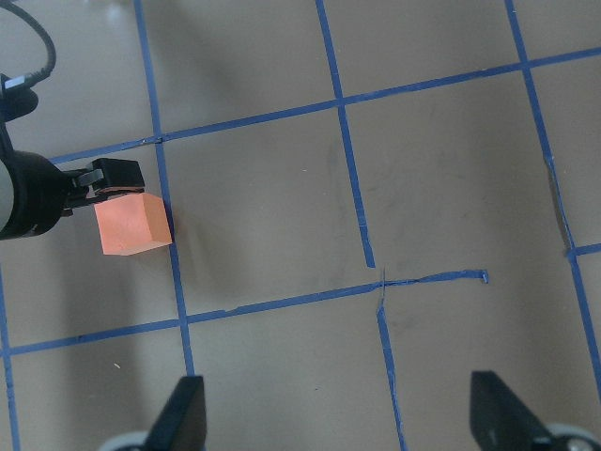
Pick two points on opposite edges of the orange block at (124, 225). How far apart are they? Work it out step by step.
Physical size ≈ 7.6 cm
Opposite edges: (99, 231), (165, 216)
Apparent size = √((165 − 99)² + (231 − 216)²) = 68 px
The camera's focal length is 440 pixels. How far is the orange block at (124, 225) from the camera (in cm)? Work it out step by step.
Depth = focal length × physical size / apparent size = 440 × 7.6 / 68 = 49.2 cm
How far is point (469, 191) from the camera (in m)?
0.53
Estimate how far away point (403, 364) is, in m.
0.52
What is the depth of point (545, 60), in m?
0.53
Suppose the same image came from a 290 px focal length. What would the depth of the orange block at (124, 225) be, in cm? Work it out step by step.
Depth = focal length × physical size / apparent size = 290 × 7.6 / 68 = 32.4 cm
